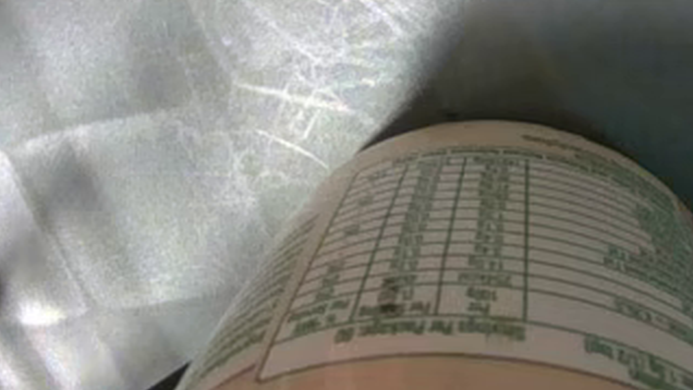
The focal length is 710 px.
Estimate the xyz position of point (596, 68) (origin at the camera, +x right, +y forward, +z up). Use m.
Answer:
(0.032, 0.088, 0.016)

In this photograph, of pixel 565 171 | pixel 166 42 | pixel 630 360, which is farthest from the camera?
pixel 166 42

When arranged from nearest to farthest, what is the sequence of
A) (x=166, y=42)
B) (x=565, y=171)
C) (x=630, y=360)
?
1. (x=630, y=360)
2. (x=565, y=171)
3. (x=166, y=42)

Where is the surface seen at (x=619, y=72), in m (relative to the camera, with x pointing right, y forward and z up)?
(0.035, 0.087, 0.016)

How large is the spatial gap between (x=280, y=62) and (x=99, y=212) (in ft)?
0.143

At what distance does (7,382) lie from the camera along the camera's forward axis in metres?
0.147

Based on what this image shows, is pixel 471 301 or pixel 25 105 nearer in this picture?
pixel 471 301

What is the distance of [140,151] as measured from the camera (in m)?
0.116

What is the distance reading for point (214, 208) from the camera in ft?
0.385

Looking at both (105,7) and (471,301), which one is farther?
(105,7)

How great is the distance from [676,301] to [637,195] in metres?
0.020

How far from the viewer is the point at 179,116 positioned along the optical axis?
11.1cm

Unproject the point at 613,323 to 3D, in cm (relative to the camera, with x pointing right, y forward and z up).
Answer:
(2.4, 6.1, -1.2)

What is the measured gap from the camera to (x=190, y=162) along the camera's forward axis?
114 millimetres

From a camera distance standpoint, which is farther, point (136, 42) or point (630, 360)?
point (136, 42)

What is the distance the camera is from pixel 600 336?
0.196 feet

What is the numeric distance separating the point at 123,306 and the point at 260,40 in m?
0.058

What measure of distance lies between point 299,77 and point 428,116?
0.062 ft

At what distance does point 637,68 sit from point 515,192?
0.025 meters

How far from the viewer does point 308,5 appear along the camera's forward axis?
9.6 cm

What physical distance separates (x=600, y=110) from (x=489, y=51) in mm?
17

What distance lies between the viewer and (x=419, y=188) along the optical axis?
0.273 ft

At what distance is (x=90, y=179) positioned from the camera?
122 millimetres
